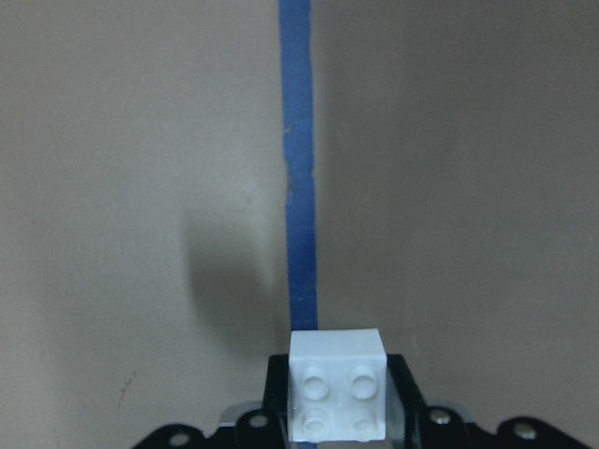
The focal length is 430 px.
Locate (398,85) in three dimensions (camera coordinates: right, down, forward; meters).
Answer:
(0.031, -0.046, 0.141)

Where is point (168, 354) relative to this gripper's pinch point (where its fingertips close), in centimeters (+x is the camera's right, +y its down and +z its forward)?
(-6.3, -0.9, 0.4)

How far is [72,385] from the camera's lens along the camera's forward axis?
168 mm

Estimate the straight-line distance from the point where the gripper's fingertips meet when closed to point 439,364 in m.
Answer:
0.04

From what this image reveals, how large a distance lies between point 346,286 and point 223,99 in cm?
7.8

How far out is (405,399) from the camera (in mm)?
122

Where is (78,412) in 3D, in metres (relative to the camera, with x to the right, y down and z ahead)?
(-0.088, 0.074, 0.171)

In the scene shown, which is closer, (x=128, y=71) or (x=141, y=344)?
(x=128, y=71)

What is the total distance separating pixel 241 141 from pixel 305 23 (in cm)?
4.3

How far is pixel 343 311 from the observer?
16.0 cm

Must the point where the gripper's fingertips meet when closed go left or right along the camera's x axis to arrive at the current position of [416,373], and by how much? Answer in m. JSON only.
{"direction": "right", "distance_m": 0.031}

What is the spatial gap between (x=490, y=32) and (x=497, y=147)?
36mm

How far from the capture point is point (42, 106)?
5.66 inches

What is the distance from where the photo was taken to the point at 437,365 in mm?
164

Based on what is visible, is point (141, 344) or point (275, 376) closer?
point (275, 376)

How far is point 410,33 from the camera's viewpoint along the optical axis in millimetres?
138

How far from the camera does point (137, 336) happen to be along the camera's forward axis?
0.534 feet

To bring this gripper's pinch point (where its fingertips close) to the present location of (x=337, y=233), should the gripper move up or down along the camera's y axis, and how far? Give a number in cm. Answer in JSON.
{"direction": "up", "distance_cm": 5.5}

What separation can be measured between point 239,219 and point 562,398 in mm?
142

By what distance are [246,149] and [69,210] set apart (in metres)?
0.07

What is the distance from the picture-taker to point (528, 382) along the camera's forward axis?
16.6 centimetres

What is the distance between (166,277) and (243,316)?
0.03 meters

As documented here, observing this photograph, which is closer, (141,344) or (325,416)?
(325,416)

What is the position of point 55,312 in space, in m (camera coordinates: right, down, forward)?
(-0.091, 0.032, 0.161)

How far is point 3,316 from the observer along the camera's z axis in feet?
0.53
